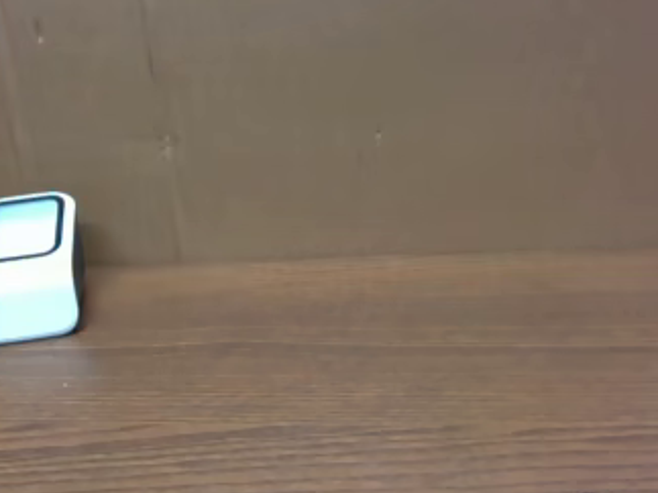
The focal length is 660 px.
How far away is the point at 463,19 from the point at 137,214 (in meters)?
0.337

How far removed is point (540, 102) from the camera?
0.580 metres

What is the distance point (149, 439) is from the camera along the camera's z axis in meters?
0.393

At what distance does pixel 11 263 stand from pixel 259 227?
229mm

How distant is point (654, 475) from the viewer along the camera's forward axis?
0.358 meters

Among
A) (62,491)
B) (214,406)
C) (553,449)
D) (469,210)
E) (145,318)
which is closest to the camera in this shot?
(62,491)

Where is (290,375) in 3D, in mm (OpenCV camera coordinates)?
(-28, 90, 454)

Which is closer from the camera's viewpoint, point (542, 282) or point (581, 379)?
point (581, 379)

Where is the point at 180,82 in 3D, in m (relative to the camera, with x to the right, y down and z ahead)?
(-0.133, -0.145, 0.581)

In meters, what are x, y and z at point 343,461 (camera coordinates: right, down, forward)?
(0.007, 0.122, 0.373)

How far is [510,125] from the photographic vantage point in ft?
1.929

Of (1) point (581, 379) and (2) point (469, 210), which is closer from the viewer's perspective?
(1) point (581, 379)

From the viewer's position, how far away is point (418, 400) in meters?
0.425

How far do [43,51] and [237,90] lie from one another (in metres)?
0.178

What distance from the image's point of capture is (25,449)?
1.268ft

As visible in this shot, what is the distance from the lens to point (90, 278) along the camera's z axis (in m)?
0.621

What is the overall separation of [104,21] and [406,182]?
300mm

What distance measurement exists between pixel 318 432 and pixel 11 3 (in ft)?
1.489

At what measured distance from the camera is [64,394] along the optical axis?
1.444 ft

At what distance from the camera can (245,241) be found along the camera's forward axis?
2.088ft

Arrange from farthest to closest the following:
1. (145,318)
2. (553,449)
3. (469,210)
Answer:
(469,210), (145,318), (553,449)

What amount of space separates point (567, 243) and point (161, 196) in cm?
37.5
